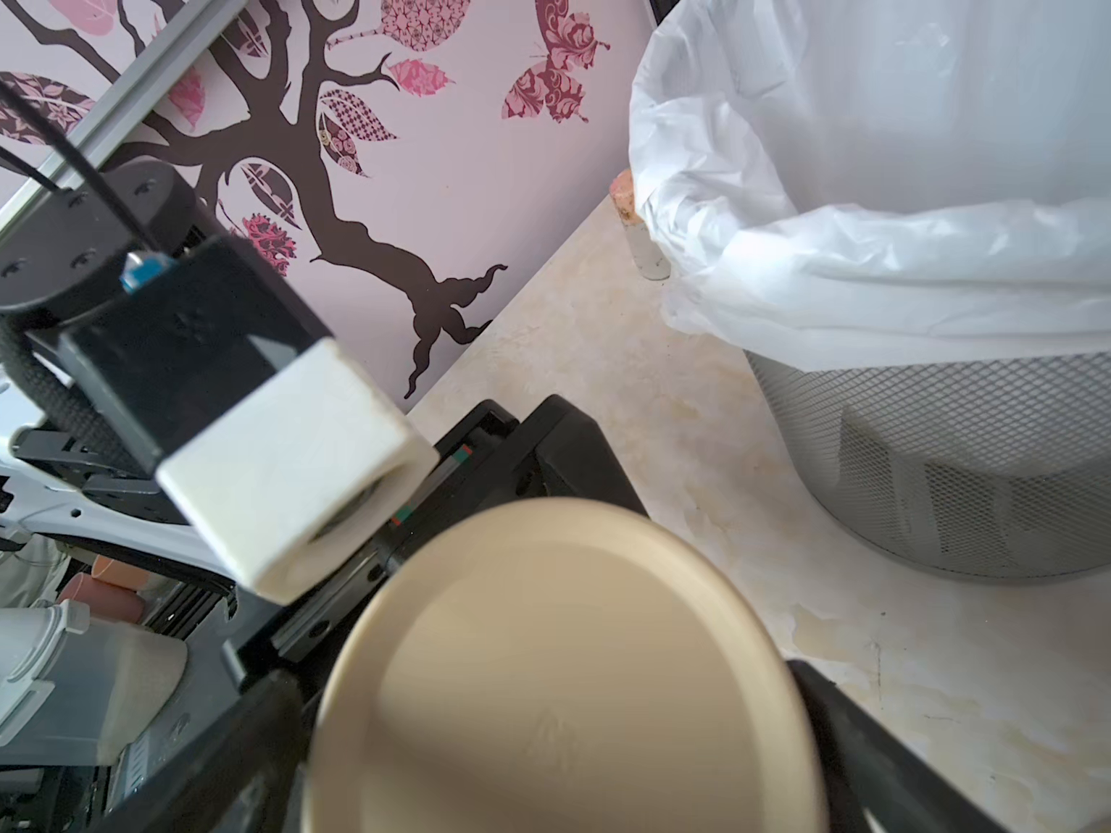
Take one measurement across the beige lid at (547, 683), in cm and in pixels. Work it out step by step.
Real span ≈ 7.8 cm
Opposite edges: (328, 683), (792, 683)
Span in pixels = 792 − 328 = 464 px
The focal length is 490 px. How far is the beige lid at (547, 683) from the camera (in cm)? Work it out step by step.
Depth = focal length × real span ÷ span in pixels = 490 × 7.8 ÷ 464 = 8.2 cm
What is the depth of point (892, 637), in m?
0.309
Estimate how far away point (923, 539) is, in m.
0.284
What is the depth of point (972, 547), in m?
0.271
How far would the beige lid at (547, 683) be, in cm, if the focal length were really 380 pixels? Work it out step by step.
Depth = focal length × real span ÷ span in pixels = 380 × 7.8 ÷ 464 = 6.4 cm
